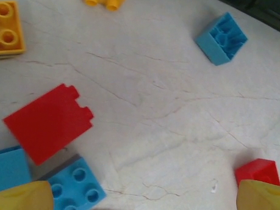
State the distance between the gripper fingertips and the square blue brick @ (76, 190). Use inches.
2.9

